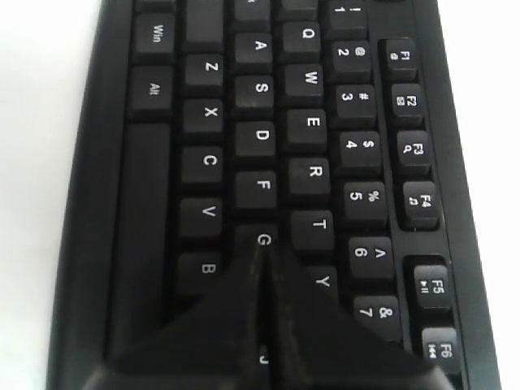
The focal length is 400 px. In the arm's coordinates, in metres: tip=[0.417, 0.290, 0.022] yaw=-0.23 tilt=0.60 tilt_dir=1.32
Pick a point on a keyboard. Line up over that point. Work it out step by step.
Keyboard: pixel (262, 122)
Going straight down, the gripper lands at: (263, 289)
Offset right in the picture: about -0.001 m
Offset up in the picture: about 0.058 m
Picture right, in the arm's axes = (cos(yaw), sin(yaw)) = (cos(-0.23), sin(-0.23)) = (0.974, -0.228)
Picture up, in the arm's axes = (-sin(yaw), cos(yaw)) = (0.228, 0.974)
Move = offset right * picture right + offset up * picture up = -0.001 * (0.974, -0.228) + 0.058 * (0.228, 0.974) = (0.012, 0.057) m
New position = tip + move = (0.417, 0.290) + (0.012, 0.057) = (0.429, 0.347) m
Length of the move = sqrt(0.012^2 + 0.057^2) = 0.058 m
Already lined up (within 0.02 m)? 0.058 >= 0.02, so no
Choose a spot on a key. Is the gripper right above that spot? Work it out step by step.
Key: pixel (150, 101)
Going straight down, the gripper lands at: (263, 289)
Offset right in the picture: about -0.042 m
Offset up in the picture: about 0.066 m
Picture right, in the arm's axes = (cos(yaw), sin(yaw)) = (cos(-0.23), sin(-0.23)) = (0.974, -0.228)
Picture up, in the arm's axes = (-sin(yaw), cos(yaw)) = (0.228, 0.974)
Move = offset right * picture right + offset up * picture up = -0.042 * (0.974, -0.228) + 0.066 * (0.228, 0.974) = (-0.026, 0.074) m
New position = tip + move = (0.417, 0.290) + (-0.026, 0.074) = (0.391, 0.364) m
Length of the move = sqrt((-0.026)^2 + 0.074^2) = 0.078 m
Lined up (within 0.02 m)? 0.078 >= 0.02, so no
